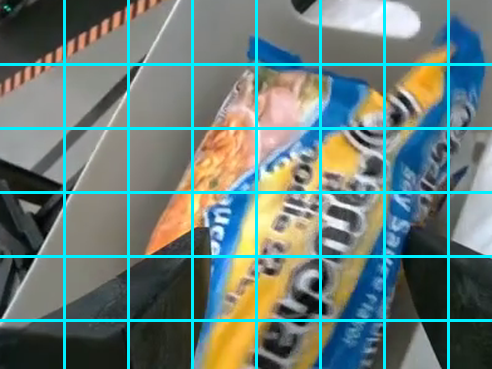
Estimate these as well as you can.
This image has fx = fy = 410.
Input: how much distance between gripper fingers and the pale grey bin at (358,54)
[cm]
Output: The fingertips are 10.1 cm from the pale grey bin at (358,54).
